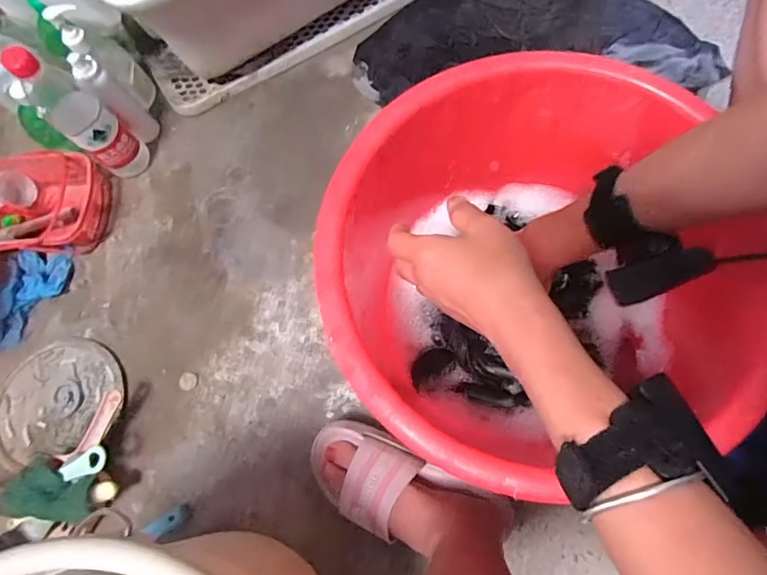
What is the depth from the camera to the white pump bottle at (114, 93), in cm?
67.7
